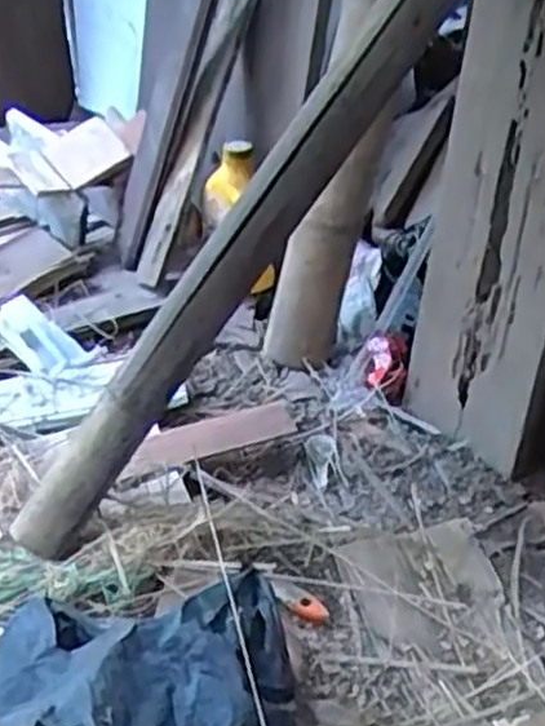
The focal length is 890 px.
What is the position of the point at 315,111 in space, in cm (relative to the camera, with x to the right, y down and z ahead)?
(3.8, -22.2, 78.1)

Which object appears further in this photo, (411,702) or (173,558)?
(173,558)

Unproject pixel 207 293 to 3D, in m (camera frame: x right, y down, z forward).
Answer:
(-0.059, -0.063, 0.803)

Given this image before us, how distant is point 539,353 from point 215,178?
55.5 cm

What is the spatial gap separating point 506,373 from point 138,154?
652mm

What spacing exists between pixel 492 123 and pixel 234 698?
0.604 m

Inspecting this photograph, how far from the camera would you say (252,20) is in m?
1.249

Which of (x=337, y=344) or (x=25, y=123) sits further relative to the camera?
(x=25, y=123)

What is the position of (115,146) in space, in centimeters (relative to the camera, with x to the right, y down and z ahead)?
(-25.0, -34.5, 141.4)

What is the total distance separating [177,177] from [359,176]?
330 mm

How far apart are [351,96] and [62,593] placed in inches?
19.89

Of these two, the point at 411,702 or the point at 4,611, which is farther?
the point at 4,611

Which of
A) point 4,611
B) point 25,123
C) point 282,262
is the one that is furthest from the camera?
point 25,123

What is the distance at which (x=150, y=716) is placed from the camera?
65.2 centimetres

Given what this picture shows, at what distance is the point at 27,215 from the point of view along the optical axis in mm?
1338

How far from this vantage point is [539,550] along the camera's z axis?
865 mm

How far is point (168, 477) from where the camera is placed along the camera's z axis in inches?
36.11

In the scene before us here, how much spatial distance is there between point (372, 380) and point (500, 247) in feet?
0.818

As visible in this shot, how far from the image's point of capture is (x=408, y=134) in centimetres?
131.9

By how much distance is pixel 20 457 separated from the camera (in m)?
0.952

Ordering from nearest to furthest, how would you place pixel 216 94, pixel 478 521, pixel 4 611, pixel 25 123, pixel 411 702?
pixel 411 702
pixel 4 611
pixel 478 521
pixel 216 94
pixel 25 123

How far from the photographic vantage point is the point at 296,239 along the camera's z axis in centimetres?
108.5

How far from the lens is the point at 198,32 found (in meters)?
1.239
